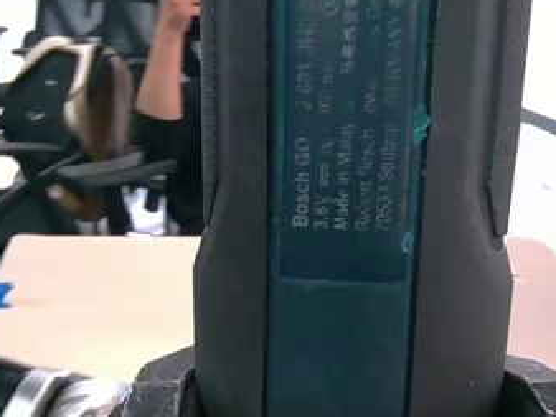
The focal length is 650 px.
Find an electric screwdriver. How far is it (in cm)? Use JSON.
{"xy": [367, 25], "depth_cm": 6.0}
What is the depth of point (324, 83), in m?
0.062
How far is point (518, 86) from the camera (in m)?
0.065
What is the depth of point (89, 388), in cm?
22.9
